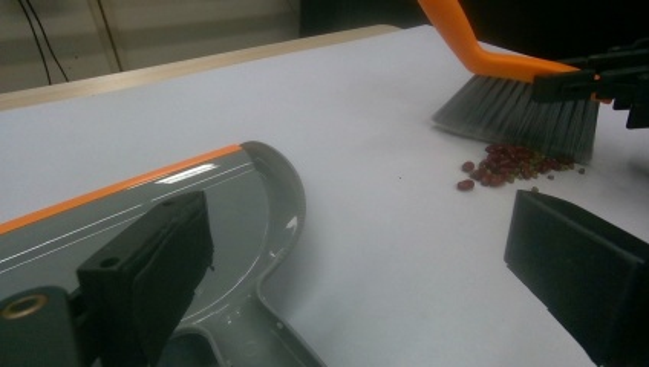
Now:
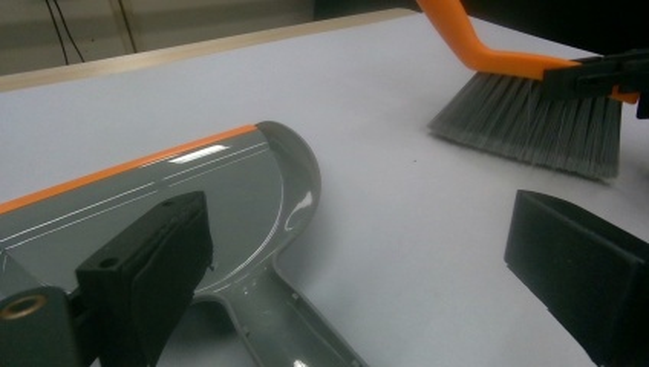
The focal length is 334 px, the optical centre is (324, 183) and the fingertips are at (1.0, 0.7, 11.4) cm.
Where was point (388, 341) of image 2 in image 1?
[374, 366]
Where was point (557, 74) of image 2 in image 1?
[545, 82]
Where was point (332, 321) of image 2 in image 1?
[317, 349]
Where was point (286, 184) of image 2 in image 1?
[272, 205]
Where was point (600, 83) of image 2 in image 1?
[581, 90]
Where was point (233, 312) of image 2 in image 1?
[215, 344]
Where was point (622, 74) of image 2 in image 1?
[598, 83]
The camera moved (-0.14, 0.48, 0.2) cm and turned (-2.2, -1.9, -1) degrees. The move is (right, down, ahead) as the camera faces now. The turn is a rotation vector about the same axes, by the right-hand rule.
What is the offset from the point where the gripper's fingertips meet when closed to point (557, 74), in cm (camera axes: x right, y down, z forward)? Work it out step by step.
Same point in image 1: (545, 82)
Lens distortion: small
Corrected for the turn = (545, 82) rotated by (2.2, 1.9, 1) degrees = (566, 69)
Disparity in x = 566 - 557 = 9 px, too small to triangulate
Estimated depth ≈ 23.0 cm
Right of the camera ≈ 16.3 cm
Down from the camera ≈ -7.7 cm
Offset = (right, down, depth) - fingertips = (16.3, -7.7, 23.0) - (1.0, 0.7, 11.4) = (15.3, -8.4, 11.6) cm
If I closed now, would that point be between the fingertips? no
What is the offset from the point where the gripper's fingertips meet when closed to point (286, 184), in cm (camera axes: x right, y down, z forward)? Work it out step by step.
Same point in image 1: (272, 205)
Lens distortion: small
Corrected for the turn = (272, 205) rotated by (2.2, 1.9, 1) degrees = (283, 191)
Disparity in y = 191 - 184 = 7 px, too small to triangulate
Estimated depth ≈ 22.9 cm
Right of the camera = (x - centre x) * depth / focal length = (286 - 324) * 22.9 / 334 = -2.6 cm
Down from the camera = (y - centre y) * depth / focal length = (184 - 183) * 22.9 / 334 = 0.1 cm
Offset = (right, down, depth) - fingertips = (-2.6, 0.1, 22.9) - (1.0, 0.7, 11.4) = (-3.6, -0.6, 11.5) cm
If I closed now, would that point be between the fingertips? no
